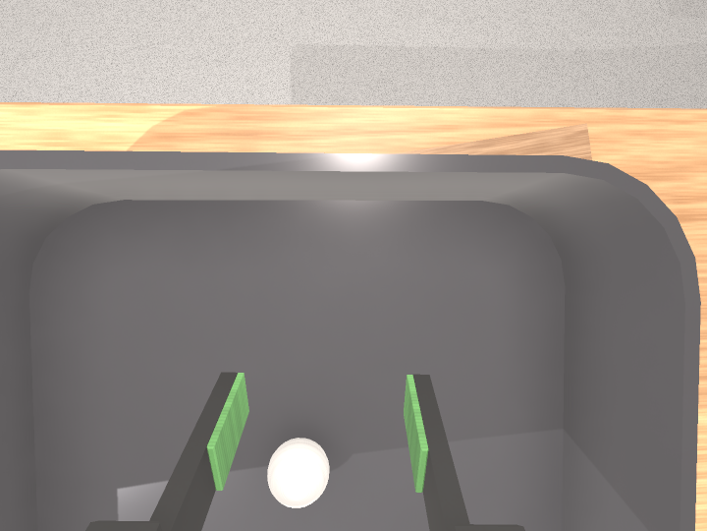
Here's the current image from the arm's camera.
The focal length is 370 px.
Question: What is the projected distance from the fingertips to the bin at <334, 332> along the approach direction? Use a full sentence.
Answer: In the gripper's forward direction, the gap from the tips to the bin at <334, 332> measures 5 centimeters.

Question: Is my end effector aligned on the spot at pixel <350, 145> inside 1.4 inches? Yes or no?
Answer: No.

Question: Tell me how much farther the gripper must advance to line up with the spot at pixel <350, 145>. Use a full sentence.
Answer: The forward distance from the fingertips along the gripper's pointing direction to the spot at pixel <350, 145> is 10 centimeters.

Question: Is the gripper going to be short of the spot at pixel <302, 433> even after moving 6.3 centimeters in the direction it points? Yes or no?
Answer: No.

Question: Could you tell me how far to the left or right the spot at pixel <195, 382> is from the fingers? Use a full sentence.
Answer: The off-center distance of the spot at pixel <195, 382> from the gripper centerline is 7 centimeters left.

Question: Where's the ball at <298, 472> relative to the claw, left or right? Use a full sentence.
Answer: The ball at <298, 472> lies to the gripper's left.

